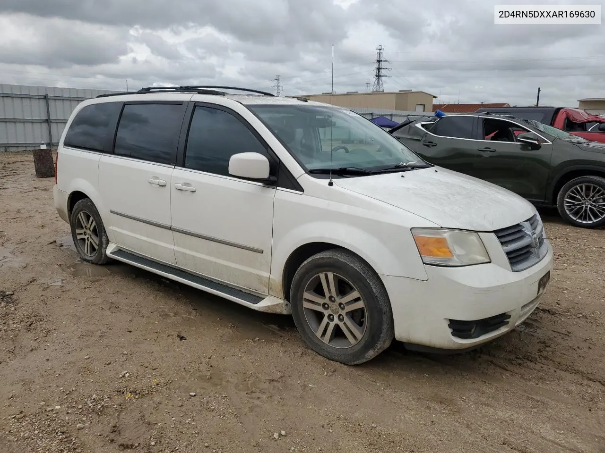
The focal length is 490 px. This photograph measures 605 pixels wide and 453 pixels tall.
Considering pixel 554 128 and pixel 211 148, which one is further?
pixel 554 128

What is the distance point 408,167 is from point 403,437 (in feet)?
6.91

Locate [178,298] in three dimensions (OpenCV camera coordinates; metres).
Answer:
(-1.15, 0.67, 4.55)

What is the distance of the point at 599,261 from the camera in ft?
18.9

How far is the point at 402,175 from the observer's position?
3.64 metres

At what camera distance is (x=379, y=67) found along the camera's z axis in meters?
58.6

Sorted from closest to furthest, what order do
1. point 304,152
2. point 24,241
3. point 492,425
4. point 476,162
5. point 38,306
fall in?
1. point 492,425
2. point 304,152
3. point 38,306
4. point 24,241
5. point 476,162

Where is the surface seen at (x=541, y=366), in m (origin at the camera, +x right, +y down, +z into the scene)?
(1.63, 0.95, 3.34)

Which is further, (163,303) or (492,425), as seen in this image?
(163,303)

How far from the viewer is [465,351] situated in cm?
312

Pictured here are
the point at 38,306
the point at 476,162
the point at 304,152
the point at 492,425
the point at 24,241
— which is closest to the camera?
the point at 492,425

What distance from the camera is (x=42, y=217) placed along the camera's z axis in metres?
7.89

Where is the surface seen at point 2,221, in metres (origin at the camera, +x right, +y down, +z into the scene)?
(-4.62, -0.08, 7.57)

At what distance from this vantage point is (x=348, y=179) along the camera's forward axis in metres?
3.36

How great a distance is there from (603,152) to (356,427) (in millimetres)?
6660

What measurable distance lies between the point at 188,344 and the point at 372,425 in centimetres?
155

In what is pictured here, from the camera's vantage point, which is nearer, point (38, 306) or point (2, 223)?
point (38, 306)

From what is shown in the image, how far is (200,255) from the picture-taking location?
3.98m

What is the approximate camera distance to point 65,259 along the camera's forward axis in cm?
568

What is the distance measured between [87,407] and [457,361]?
2390 mm

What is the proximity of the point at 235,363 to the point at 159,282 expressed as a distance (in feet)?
6.40

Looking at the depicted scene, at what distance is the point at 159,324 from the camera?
396 centimetres

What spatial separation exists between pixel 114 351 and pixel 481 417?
2472 millimetres
